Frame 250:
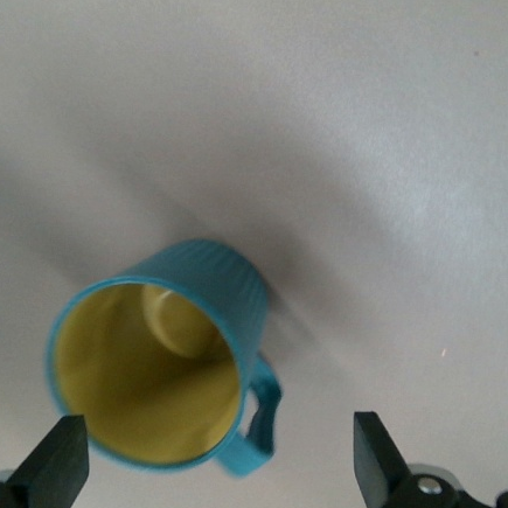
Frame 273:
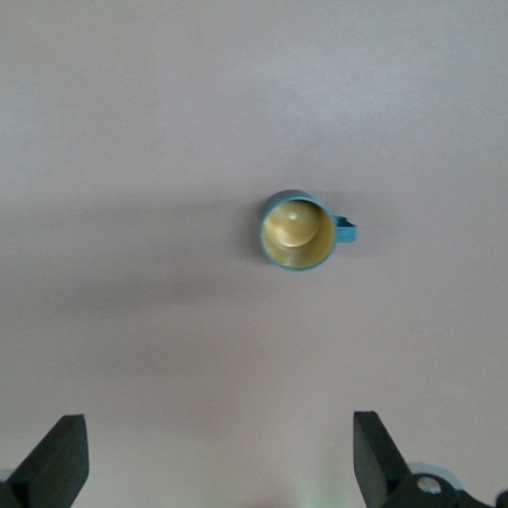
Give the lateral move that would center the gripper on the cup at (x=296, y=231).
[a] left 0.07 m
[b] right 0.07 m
b

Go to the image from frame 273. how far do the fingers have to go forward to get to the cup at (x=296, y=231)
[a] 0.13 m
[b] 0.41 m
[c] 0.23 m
b

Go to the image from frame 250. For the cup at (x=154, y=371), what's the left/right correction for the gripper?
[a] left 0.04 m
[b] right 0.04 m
a

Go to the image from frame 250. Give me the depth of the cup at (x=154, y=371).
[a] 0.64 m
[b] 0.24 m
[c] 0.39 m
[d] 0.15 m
b

